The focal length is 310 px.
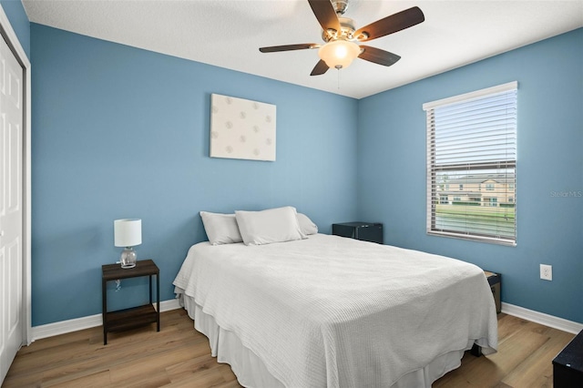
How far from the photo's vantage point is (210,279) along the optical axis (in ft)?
8.17

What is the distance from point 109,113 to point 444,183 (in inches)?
142

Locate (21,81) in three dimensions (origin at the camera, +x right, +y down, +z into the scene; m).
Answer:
(-2.03, -0.85, 2.34)

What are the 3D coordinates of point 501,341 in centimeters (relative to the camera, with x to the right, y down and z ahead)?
(169, 118, 250)

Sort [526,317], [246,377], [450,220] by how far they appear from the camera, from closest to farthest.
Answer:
[246,377], [526,317], [450,220]

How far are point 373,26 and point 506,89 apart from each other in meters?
1.88

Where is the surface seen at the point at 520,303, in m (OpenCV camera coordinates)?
(2.19, 1.05, 2.98)

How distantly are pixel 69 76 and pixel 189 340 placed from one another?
244cm

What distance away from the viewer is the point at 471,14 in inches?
93.5

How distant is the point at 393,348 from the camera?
1596mm

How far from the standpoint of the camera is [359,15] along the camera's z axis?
238 centimetres

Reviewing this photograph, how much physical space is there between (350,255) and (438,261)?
667mm

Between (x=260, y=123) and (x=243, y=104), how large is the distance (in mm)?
293

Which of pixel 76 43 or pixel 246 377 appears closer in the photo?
pixel 246 377

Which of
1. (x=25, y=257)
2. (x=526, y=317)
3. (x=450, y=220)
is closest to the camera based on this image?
(x=25, y=257)

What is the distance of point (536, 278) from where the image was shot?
2883 mm

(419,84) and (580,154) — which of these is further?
(419,84)

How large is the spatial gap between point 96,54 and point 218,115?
1187 millimetres

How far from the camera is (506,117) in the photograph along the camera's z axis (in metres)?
3.07

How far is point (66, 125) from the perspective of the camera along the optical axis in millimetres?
2662

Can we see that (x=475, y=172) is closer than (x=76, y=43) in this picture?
No

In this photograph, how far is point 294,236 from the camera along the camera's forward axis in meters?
3.31

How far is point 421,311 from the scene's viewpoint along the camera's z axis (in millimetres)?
1766
